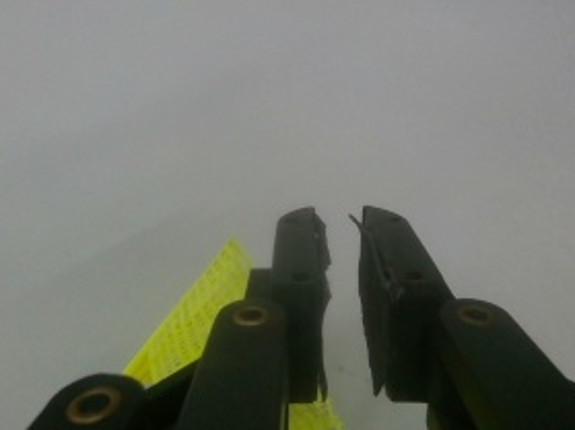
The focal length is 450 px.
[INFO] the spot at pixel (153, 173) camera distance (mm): 184
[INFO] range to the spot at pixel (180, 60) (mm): 217
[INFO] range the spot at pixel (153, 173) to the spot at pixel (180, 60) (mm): 67
